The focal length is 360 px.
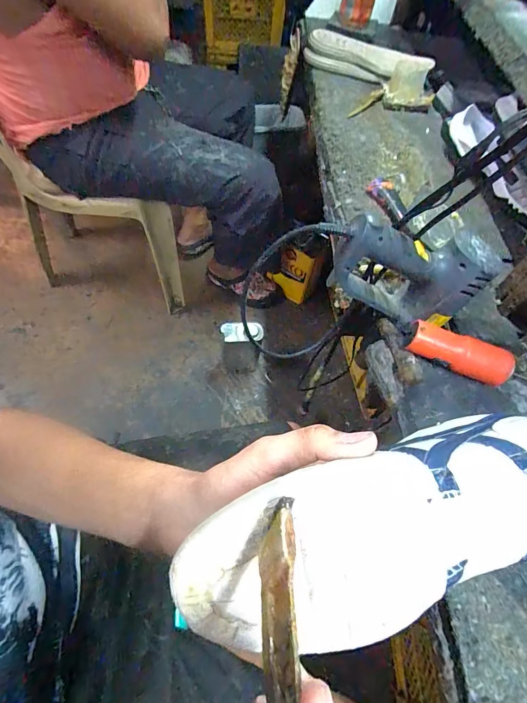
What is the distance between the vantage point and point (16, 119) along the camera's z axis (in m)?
0.718

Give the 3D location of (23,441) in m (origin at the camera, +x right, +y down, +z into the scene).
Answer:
(-0.199, 0.075, 0.303)

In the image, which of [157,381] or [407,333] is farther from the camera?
[157,381]

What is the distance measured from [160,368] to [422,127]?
892 mm

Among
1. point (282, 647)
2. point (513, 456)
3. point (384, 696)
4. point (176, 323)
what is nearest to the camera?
point (282, 647)

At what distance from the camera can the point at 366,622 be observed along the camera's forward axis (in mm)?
191

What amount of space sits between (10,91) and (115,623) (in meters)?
0.882

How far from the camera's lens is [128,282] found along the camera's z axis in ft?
4.244

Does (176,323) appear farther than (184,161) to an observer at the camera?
Yes

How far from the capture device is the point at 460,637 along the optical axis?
0.326 m

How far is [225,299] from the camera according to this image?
125.5 centimetres

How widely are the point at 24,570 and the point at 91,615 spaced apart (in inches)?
3.08

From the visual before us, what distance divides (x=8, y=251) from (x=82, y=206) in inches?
26.29

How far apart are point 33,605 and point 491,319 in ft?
2.075

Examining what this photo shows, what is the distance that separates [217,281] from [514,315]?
927 mm

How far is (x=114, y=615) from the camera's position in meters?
0.358

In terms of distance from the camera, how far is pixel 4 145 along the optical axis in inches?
31.82

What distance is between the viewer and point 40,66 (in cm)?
65.7

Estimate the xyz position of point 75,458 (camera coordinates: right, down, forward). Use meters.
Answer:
(-0.146, 0.083, 0.282)

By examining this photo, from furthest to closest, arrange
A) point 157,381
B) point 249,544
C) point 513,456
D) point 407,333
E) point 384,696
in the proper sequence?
point 157,381 → point 407,333 → point 384,696 → point 513,456 → point 249,544

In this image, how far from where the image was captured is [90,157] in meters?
0.760

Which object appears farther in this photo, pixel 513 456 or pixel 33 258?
pixel 33 258

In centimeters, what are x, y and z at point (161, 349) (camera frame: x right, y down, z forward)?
(-32.2, -0.5, 114.5)
